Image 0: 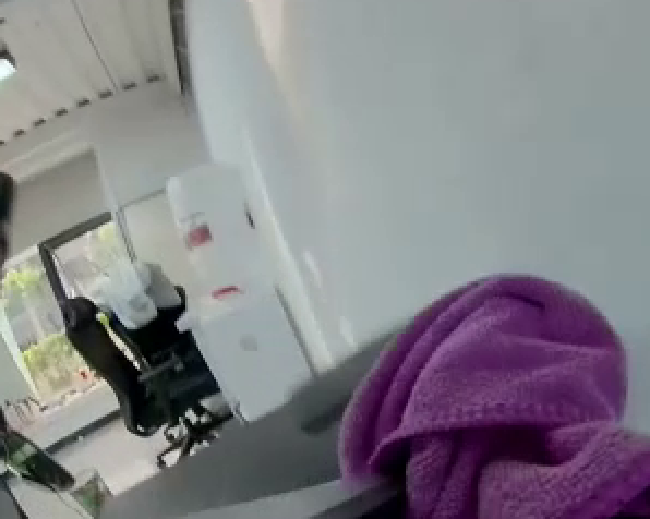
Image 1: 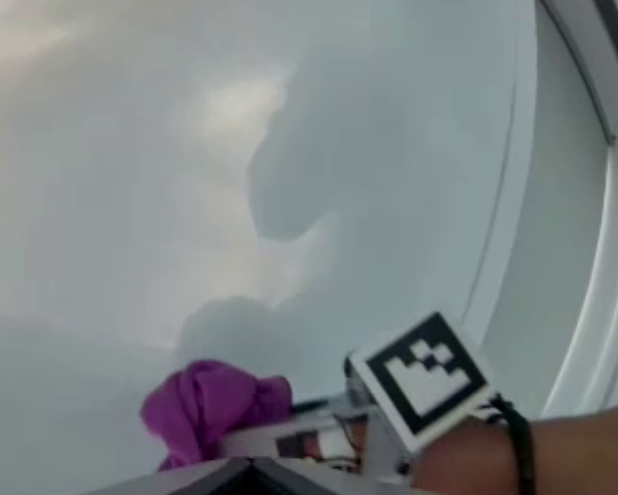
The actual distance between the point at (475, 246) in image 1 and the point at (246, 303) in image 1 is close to 0.4 m.
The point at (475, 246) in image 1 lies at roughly 0.5 m from the camera.
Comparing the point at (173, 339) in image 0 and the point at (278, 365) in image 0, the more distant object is the point at (173, 339) in image 0.
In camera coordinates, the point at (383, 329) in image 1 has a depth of 0.4 m.
